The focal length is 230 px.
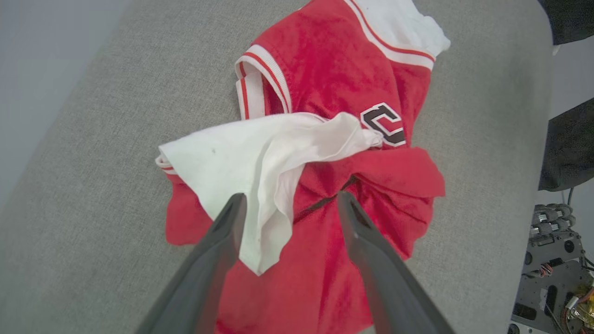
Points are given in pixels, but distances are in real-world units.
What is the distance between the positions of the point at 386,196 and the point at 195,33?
24.1 cm

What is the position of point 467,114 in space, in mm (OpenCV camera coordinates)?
(184, -67, 240)

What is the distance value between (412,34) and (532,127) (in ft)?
0.594

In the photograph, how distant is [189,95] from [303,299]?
19.6cm

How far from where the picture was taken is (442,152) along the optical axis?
0.739 feet

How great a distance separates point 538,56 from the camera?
27.0cm

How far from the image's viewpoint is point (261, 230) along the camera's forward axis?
0.142 meters

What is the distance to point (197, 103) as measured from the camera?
0.206m

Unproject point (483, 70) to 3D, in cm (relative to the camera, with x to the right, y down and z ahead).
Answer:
(21.8, -12.5, 25.6)

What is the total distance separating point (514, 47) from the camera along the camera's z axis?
268 millimetres

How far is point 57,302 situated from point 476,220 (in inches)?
14.43

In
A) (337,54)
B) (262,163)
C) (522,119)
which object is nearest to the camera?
(262,163)

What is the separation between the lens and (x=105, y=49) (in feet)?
0.726

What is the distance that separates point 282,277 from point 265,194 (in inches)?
2.26

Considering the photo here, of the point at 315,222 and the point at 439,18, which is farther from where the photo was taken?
the point at 439,18

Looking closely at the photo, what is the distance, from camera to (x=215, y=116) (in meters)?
0.203

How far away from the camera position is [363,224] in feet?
0.275

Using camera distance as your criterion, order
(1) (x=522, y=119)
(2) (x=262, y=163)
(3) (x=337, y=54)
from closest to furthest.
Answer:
(2) (x=262, y=163)
(3) (x=337, y=54)
(1) (x=522, y=119)

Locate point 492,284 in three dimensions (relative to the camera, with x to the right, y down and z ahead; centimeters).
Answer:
(18.6, 10.3, 20.8)

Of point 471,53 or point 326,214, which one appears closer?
point 326,214

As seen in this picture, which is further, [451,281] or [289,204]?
[451,281]

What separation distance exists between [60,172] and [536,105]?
502 mm

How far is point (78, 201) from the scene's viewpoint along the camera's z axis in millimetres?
181
